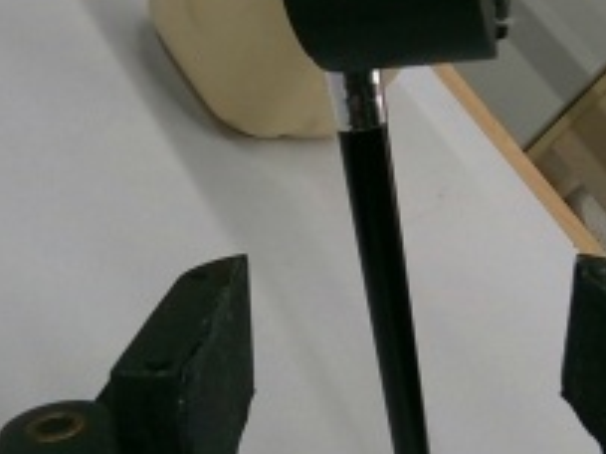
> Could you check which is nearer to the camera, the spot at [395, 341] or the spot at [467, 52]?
spot at [467, 52]
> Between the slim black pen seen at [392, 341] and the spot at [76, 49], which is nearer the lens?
slim black pen seen at [392, 341]
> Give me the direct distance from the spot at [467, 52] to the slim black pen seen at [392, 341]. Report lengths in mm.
55
